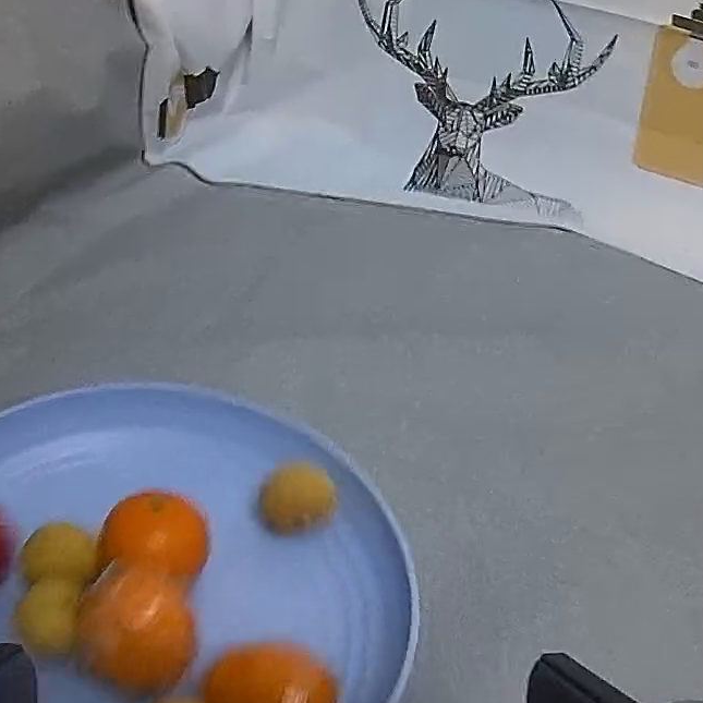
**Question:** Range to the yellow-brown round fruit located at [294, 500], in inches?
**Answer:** About 11.8 in.

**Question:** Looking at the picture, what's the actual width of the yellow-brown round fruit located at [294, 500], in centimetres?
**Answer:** About 2.9 cm.

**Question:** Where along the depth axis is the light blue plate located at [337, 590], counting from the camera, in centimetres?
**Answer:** About 28.3 cm.

